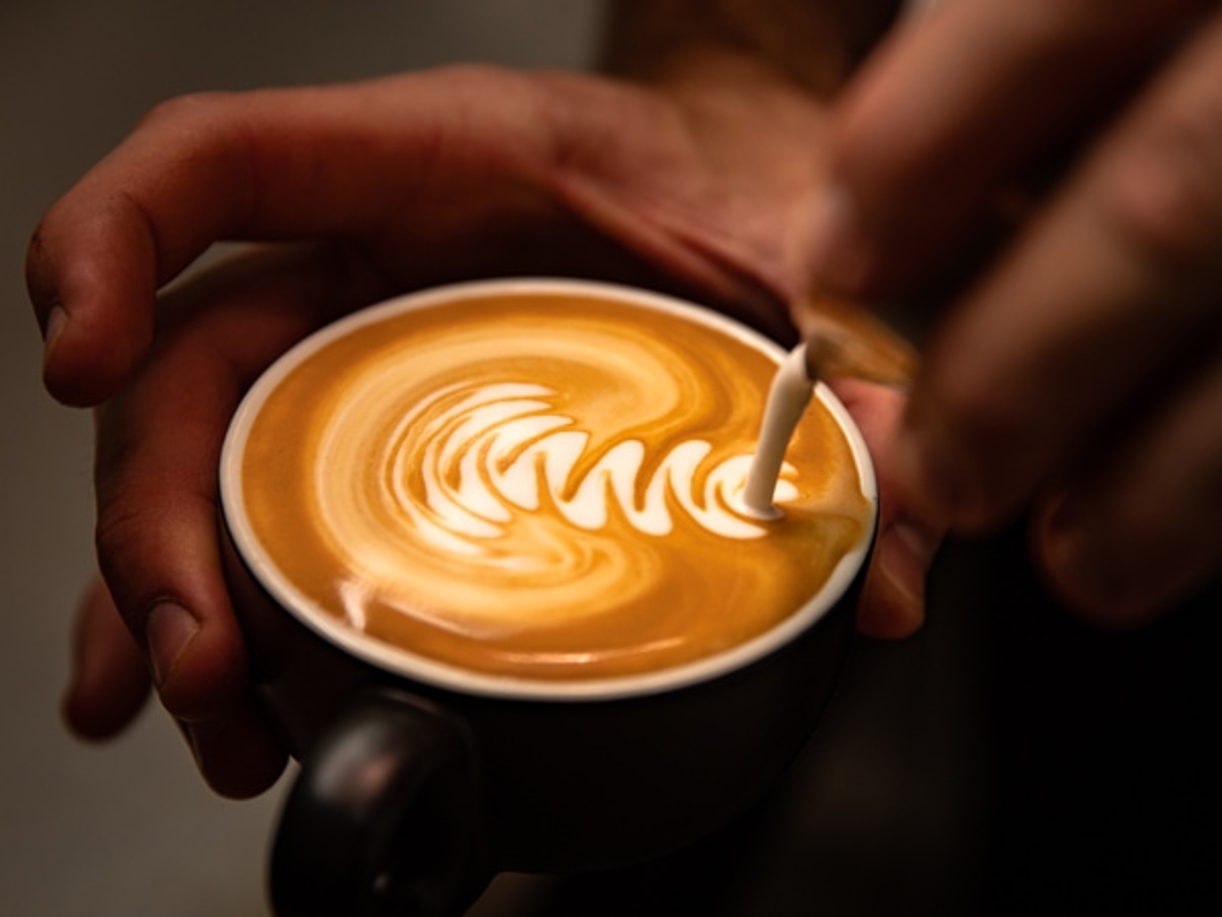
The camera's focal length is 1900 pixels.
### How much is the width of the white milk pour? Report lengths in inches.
0.2 inches

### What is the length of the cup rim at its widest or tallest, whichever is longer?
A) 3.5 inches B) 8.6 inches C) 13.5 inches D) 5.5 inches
A)

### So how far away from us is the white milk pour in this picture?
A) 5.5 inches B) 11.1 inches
B)

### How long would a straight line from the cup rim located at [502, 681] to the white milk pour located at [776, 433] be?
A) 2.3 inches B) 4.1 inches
A)

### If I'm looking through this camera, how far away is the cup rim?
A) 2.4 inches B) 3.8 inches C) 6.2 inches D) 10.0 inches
D)

